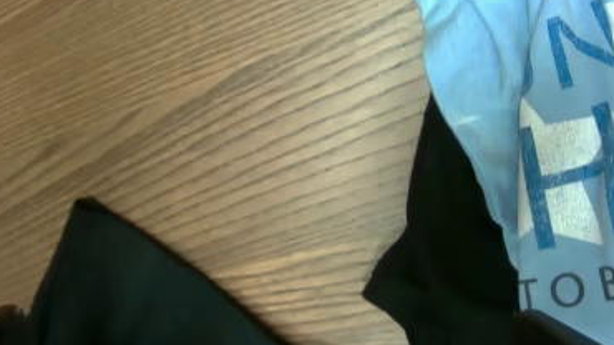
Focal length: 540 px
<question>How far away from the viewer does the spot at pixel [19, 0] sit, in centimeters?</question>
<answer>36.0</answer>
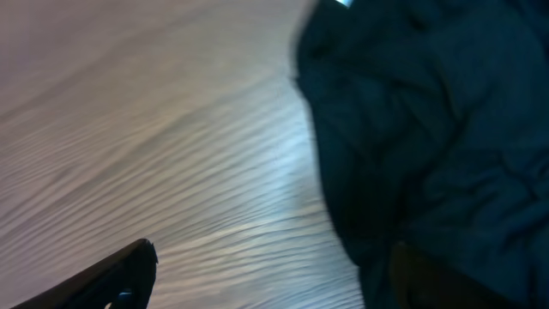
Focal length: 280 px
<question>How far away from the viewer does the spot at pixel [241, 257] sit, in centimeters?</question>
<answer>26.0</answer>
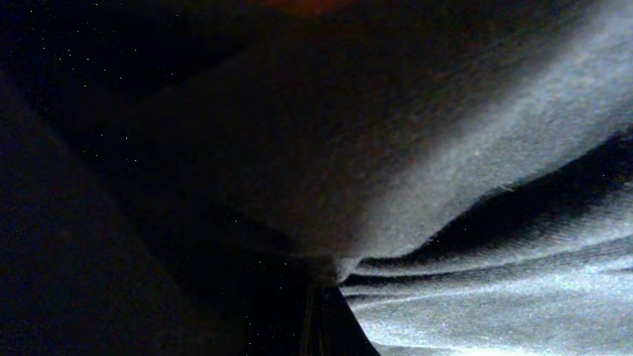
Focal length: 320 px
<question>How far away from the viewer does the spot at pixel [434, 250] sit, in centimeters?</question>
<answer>8.7</answer>
